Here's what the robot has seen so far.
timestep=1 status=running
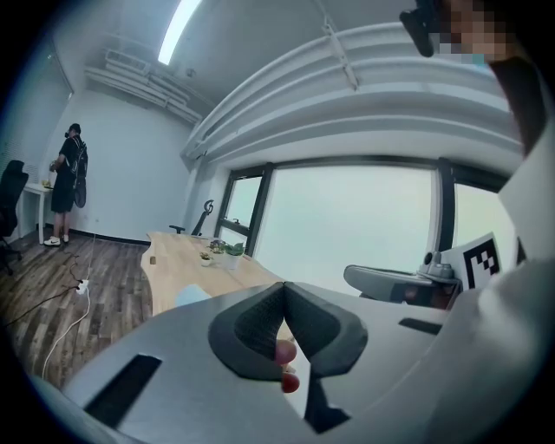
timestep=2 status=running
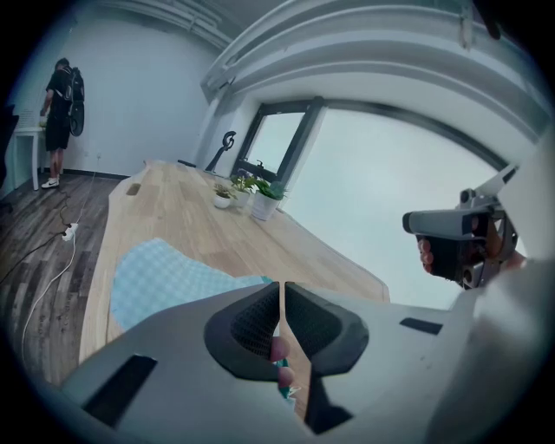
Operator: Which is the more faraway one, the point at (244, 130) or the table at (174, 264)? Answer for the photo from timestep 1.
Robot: The point at (244, 130)
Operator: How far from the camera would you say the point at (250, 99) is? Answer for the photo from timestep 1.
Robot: 94.9 centimeters
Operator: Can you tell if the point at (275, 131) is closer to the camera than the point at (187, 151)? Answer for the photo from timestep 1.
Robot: Yes
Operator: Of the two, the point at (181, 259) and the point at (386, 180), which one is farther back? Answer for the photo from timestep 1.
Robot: The point at (386, 180)
